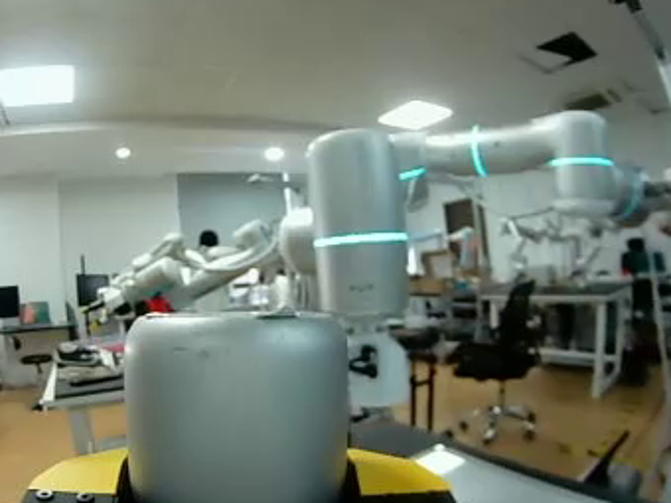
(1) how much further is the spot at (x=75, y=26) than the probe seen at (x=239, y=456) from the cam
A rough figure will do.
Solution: 1.8 m
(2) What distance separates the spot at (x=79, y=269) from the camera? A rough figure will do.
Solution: 4.1 m
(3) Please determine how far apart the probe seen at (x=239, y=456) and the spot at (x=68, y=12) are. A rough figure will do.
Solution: 2.6 m
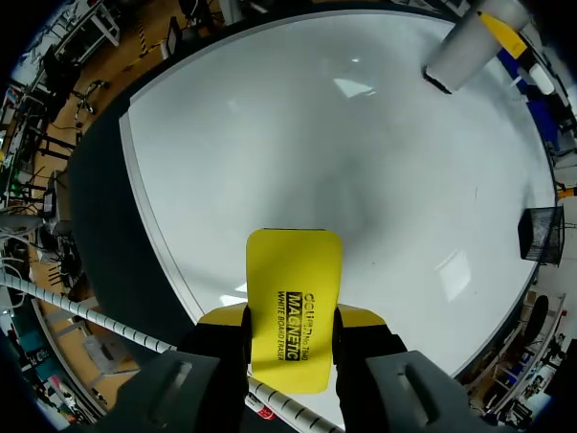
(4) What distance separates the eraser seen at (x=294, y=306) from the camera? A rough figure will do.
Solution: 0.1 m
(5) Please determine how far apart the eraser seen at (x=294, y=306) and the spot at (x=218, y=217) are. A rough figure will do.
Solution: 0.1 m
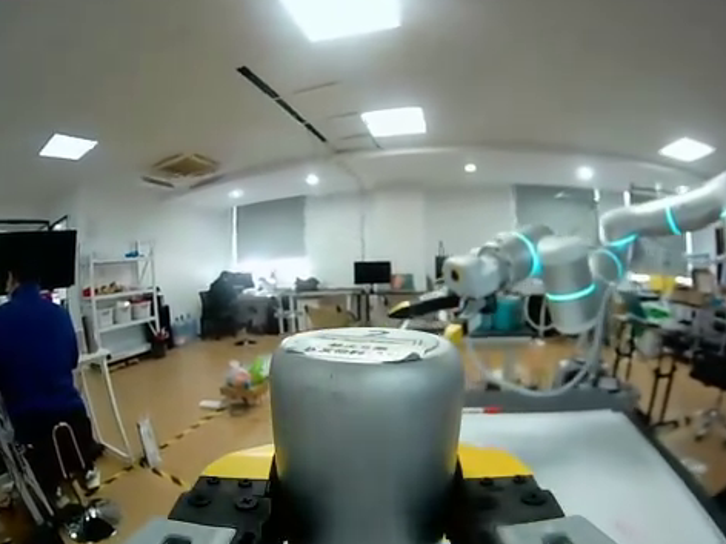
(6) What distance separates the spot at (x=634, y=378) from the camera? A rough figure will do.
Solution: 2.2 m
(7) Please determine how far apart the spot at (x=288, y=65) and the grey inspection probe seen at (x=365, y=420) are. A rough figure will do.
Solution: 2.6 m
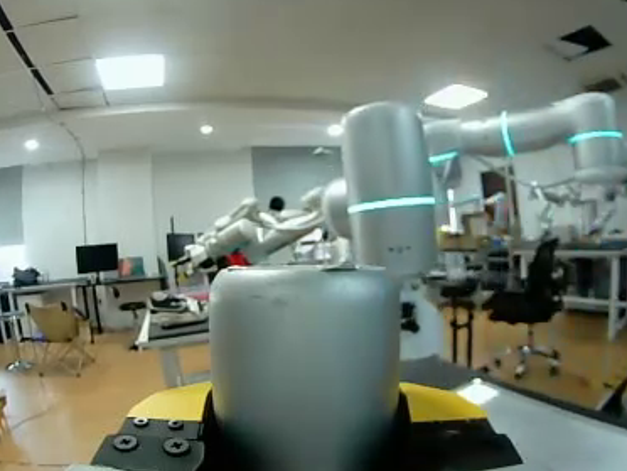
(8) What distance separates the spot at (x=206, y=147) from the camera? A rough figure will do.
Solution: 4.8 m
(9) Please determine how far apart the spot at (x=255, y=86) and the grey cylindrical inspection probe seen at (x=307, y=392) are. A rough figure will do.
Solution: 3.8 m
